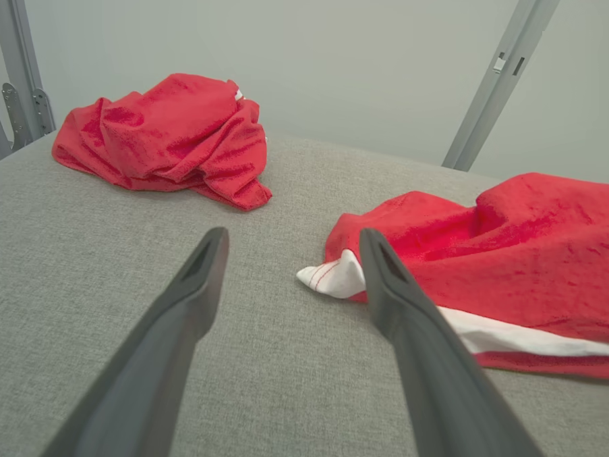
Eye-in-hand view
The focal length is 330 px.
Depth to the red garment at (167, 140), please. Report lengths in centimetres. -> Approximately 26.0 cm.
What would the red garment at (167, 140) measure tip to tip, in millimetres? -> Approximately 194 mm.
